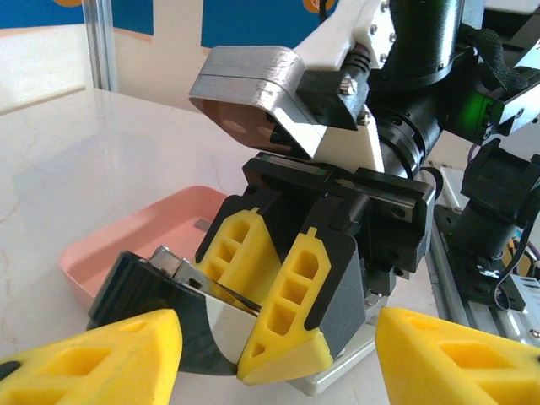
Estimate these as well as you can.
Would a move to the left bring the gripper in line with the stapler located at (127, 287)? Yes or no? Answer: yes
